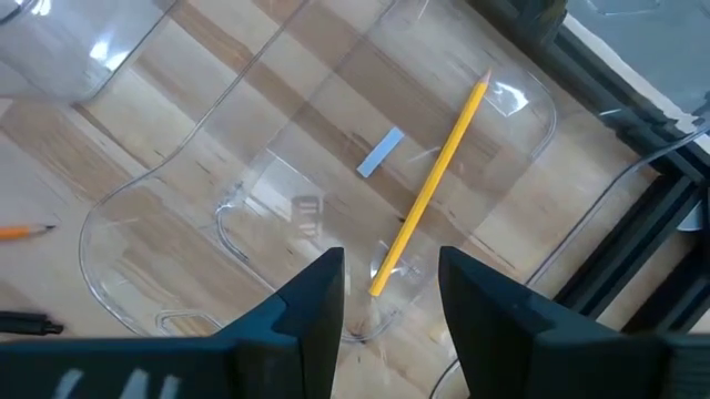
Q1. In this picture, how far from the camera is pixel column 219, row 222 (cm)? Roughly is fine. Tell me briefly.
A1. The z-distance from the camera to pixel column 219, row 222 is 25 cm.

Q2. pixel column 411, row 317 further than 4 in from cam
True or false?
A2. true

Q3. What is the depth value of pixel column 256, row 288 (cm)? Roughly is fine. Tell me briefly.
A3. Looking through the camera, pixel column 256, row 288 is about 26 cm away.

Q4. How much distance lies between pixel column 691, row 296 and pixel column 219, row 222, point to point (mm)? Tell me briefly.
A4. As the crow flies, pixel column 691, row 296 to pixel column 219, row 222 is 334 mm.

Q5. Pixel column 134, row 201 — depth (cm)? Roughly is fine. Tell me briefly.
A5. Pixel column 134, row 201 lies at roughly 25 cm from the camera.

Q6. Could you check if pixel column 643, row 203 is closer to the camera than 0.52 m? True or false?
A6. true

